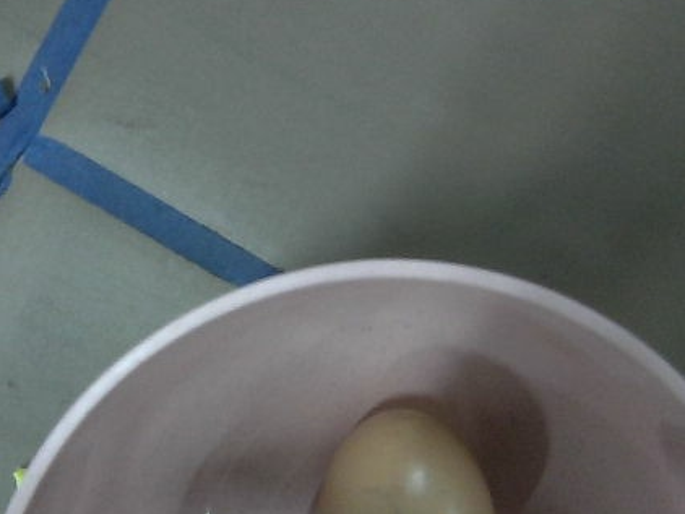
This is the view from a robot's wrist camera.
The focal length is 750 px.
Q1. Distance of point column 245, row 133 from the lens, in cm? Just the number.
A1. 20.0

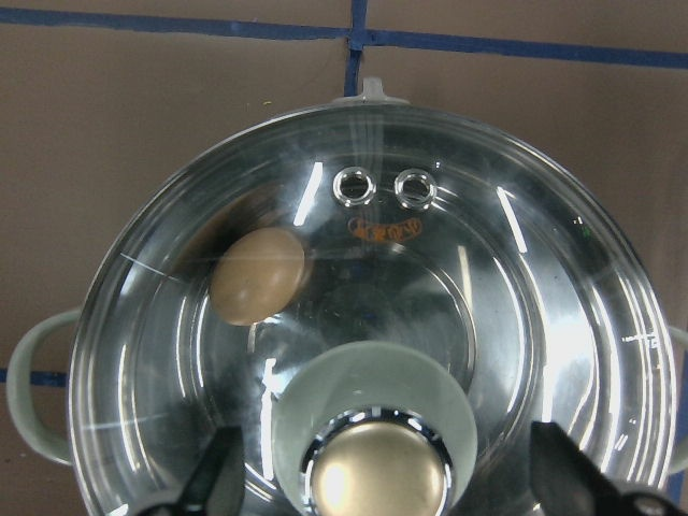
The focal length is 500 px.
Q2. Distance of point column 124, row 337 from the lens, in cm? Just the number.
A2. 20.8

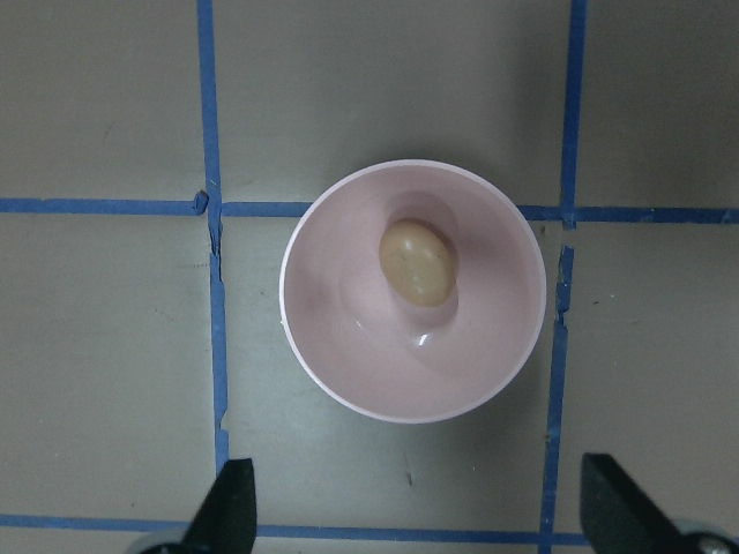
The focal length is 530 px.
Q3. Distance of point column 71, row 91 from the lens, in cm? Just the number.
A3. 34.9

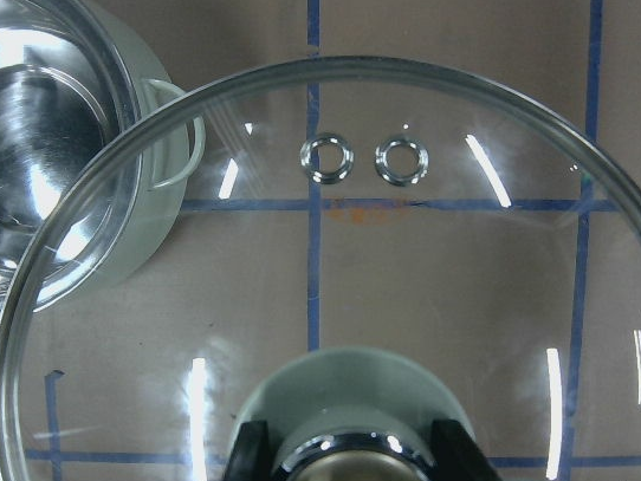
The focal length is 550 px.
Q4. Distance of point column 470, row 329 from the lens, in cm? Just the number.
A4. 48.9

